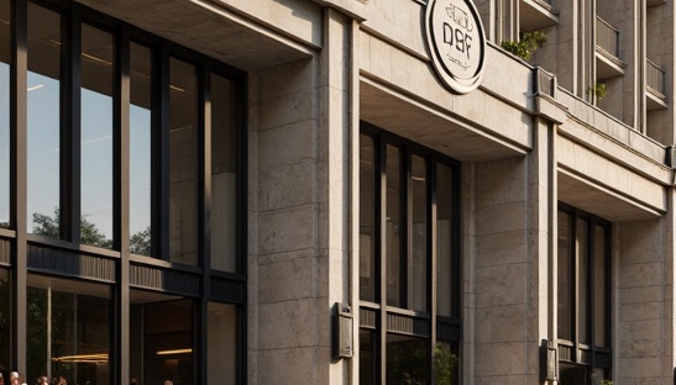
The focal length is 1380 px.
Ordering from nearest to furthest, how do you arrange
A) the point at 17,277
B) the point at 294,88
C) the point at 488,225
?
the point at 17,277 → the point at 294,88 → the point at 488,225

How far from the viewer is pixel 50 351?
85.3ft

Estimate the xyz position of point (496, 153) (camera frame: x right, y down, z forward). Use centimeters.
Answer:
(441, -108, 3817)

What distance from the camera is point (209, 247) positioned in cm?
2978

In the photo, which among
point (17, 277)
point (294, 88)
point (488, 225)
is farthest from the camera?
point (488, 225)

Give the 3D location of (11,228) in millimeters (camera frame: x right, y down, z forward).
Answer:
(-5790, 642, 25089)

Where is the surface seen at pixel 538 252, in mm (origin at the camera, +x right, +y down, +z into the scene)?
(5559, 1666, 38021)

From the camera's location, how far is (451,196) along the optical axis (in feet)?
128

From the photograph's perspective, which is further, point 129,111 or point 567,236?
point 567,236

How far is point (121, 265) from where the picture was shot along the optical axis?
27450mm

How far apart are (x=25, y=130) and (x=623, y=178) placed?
2299 cm

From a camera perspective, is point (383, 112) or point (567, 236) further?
point (567, 236)

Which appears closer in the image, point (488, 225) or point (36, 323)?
point (36, 323)

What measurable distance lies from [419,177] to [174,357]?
35.8 feet

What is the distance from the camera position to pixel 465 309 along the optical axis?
38646 mm

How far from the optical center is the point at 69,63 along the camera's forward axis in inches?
1054

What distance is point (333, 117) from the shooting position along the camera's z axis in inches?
1182

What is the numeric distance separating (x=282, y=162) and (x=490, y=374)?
11.3m

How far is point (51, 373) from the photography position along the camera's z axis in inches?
1025

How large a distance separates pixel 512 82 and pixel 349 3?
8.27 metres

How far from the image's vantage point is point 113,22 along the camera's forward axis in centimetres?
2789

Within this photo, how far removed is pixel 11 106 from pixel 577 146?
20.1 m

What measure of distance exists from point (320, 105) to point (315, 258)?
332 cm
